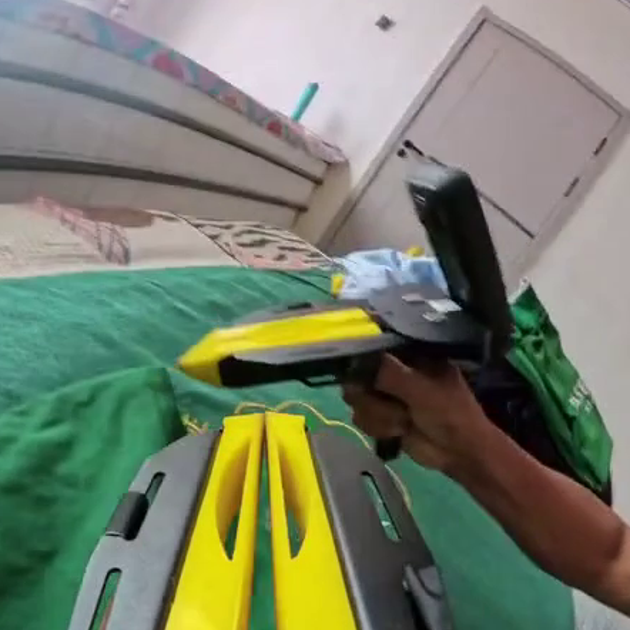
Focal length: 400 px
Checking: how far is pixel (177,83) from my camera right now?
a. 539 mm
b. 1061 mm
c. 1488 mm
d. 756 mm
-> c.
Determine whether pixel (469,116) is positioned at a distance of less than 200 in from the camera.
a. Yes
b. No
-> a.
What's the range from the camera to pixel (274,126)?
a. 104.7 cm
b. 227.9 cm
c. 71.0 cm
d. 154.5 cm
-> b.
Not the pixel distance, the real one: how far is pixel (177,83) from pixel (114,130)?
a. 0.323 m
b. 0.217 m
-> a.
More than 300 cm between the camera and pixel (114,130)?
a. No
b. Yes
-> a.
